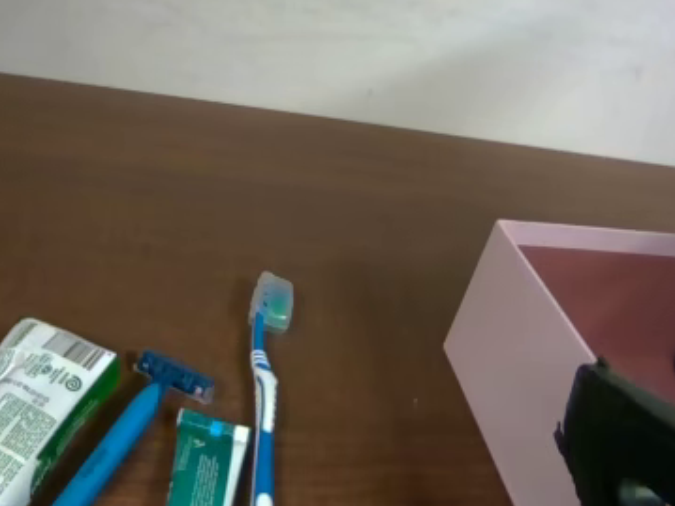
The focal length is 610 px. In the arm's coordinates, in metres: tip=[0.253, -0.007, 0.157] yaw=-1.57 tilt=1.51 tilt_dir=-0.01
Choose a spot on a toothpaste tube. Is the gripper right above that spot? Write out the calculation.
Toothpaste tube: at (209, 450)
Spot straight below the gripper: below the image
Gap right in the image ≈ -0.003 m
Gap up in the image ≈ 0.108 m
Image right, in the arm's axes = (cos(yaw), sin(yaw)) = (cos(-1.57), sin(-1.57)) = (0.001, -1.000)
Image up, in the arm's axes = (-sin(yaw), cos(yaw)) = (1.000, 0.001)
Move = gap right * image right + gap up * image up = -0.003 * (0.001, -1.000) + 0.108 * (1.000, 0.001) = (0.108, 0.003) m
New position = tip + move = (0.253, -0.007) + (0.108, 0.003) = (0.361, -0.004) m
Length of the move = sqrt(0.108^2 + 0.003^2) = 0.108 m
Lined up (within 0.02 m)? 0.108 >= 0.02, so no
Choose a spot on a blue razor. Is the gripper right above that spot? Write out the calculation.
Blue razor: at (172, 375)
Spot straight below the gripper: below the image
Gap right in the image ≈ -0.025 m
Gap up in the image ≈ 0.148 m
Image right, in the arm's axes = (cos(yaw), sin(yaw)) = (cos(-1.57), sin(-1.57)) = (0.001, -1.000)
Image up, in the arm's axes = (-sin(yaw), cos(yaw)) = (1.000, 0.001)
Move = gap right * image right + gap up * image up = -0.025 * (0.001, -1.000) + 0.148 * (1.000, 0.001) = (0.148, 0.025) m
New position = tip + move = (0.253, -0.007) + (0.148, 0.025) = (0.401, 0.018) m
Length of the move = sqrt(0.148^2 + 0.025^2) = 0.150 m
Lined up (within 0.02 m)? 0.150 >= 0.02, so no
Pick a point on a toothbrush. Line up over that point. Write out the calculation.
Toothbrush: at (271, 294)
Spot straight below the gripper: below the image
Gap right in the image ≈ 0.023 m
Gap up in the image ≈ 0.215 m
Image right, in the arm's axes = (cos(yaw), sin(yaw)) = (cos(-1.57), sin(-1.57)) = (0.001, -1.000)
Image up, in the arm's axes = (-sin(yaw), cos(yaw)) = (1.000, 0.001)
Move = gap right * image right + gap up * image up = 0.023 * (0.001, -1.000) + 0.215 * (1.000, 0.001) = (0.215, -0.023) m
New position = tip + move = (0.253, -0.007) + (0.215, -0.023) = (0.468, -0.030) m
Length of the move = sqrt(0.215^2 + (-0.023)^2) = 0.216 m
Lined up already (within 0.02 m)? 0.216 >= 0.02, so no
